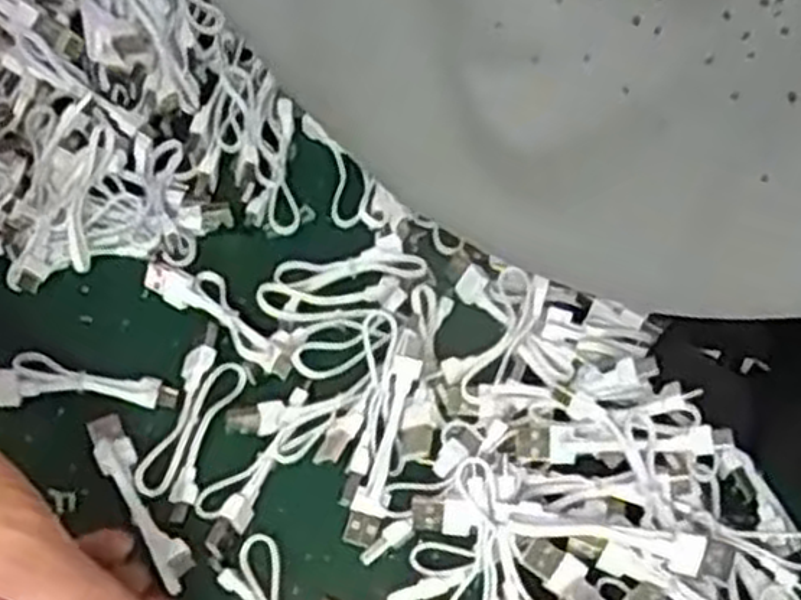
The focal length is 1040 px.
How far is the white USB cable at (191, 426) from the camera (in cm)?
40.6
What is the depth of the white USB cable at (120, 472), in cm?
39.0
